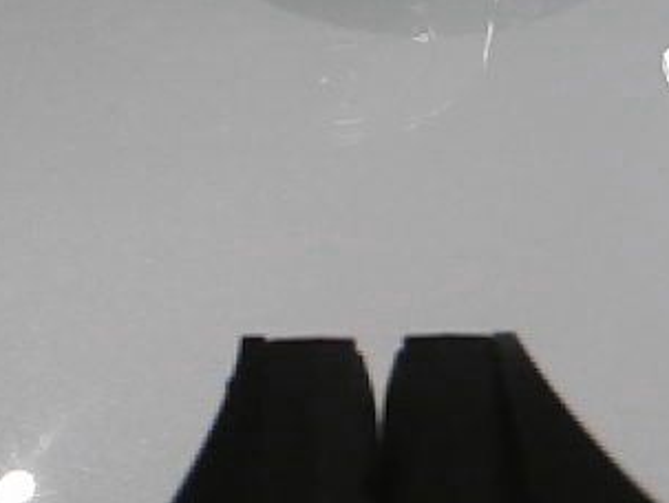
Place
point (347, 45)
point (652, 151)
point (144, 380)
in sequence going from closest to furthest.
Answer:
point (144, 380) < point (652, 151) < point (347, 45)

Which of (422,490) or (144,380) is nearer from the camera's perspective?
(422,490)

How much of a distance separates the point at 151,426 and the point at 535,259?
15.8 centimetres

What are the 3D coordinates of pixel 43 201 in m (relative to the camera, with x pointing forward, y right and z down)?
(0.454, -0.120, -0.021)

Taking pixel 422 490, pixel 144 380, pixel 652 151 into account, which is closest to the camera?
pixel 422 490

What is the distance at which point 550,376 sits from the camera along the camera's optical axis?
0.391 meters

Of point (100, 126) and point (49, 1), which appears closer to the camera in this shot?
point (100, 126)

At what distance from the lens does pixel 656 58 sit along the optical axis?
52.0 cm

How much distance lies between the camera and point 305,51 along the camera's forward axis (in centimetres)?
52.3

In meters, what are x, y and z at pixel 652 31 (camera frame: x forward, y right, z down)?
(0.535, 0.160, -0.110)

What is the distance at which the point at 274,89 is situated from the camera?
1.651 feet

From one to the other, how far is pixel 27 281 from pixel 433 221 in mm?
160

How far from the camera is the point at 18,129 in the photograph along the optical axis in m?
0.488

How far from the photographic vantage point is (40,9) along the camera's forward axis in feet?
1.816

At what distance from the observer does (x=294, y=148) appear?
0.472m

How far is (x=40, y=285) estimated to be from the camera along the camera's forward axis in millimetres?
423

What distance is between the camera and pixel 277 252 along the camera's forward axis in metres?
0.430

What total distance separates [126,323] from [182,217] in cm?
5.5

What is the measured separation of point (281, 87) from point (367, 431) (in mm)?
411

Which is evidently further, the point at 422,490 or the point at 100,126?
the point at 100,126

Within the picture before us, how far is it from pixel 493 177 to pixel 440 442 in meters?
0.366

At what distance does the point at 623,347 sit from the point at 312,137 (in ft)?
0.532

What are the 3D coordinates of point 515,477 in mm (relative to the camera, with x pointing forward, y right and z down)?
(94, 15, 19)
